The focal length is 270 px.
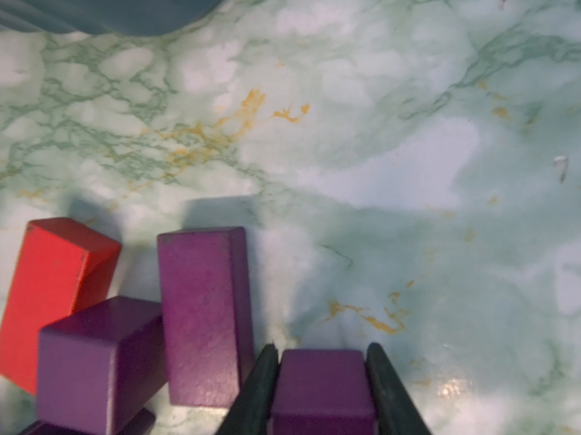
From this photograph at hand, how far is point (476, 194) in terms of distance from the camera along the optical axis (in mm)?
92

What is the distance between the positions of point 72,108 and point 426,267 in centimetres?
15.8

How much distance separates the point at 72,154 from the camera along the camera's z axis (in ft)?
0.41

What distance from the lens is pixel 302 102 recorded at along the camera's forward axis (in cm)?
10.3

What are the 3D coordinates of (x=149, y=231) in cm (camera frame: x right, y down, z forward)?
(-5.9, 0.5, 12.1)

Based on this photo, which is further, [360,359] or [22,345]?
[22,345]

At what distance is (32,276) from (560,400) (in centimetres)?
19.9

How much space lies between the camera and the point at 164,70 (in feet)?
0.38

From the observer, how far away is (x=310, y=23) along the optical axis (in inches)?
3.93

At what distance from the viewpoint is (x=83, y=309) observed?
0.12 m

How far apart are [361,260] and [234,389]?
0.06 m

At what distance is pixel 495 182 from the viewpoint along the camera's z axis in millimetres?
90

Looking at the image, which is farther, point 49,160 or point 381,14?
point 49,160

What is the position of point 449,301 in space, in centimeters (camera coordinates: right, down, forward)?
(5.8, 2.9, 9.6)

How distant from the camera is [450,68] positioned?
0.297 ft

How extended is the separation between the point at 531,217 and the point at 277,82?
0.10 m

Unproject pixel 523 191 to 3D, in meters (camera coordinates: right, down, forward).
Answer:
(0.081, -0.009, 0.088)

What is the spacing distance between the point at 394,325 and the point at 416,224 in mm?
36

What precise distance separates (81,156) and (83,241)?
37 millimetres

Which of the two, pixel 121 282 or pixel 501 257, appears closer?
pixel 501 257

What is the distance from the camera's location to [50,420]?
0.10 metres
